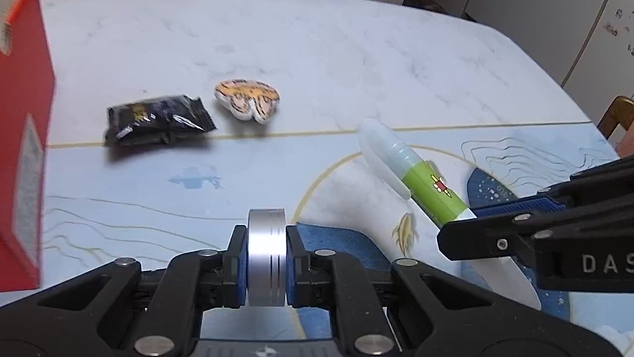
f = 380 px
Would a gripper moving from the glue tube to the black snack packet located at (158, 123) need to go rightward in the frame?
no
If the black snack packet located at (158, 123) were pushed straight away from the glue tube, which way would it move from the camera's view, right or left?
left
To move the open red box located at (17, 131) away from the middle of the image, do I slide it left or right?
left
